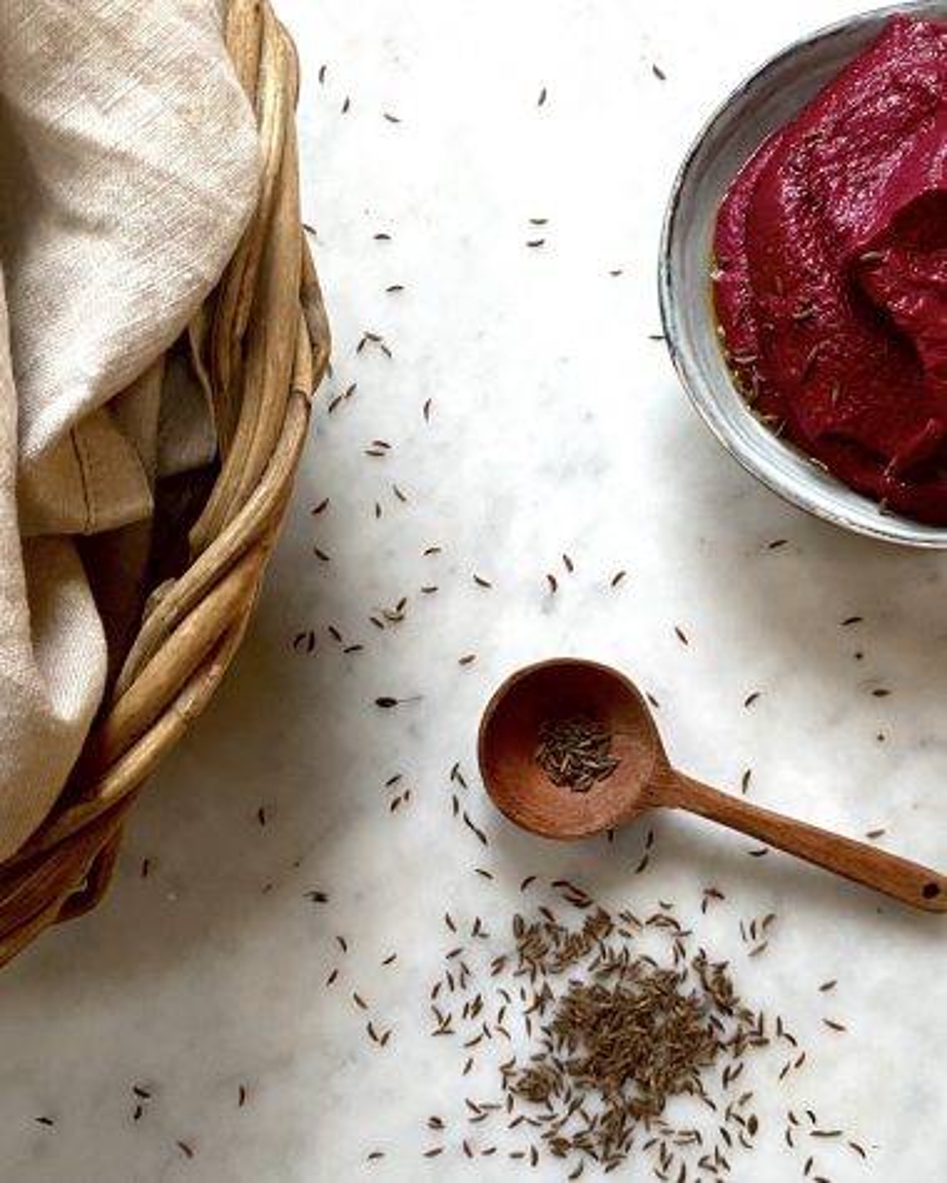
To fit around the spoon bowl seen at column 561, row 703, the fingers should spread 4.3 centimetres.
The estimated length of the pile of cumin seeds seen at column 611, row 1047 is 10.8 centimetres.
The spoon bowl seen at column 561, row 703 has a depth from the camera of 62.7 centimetres.
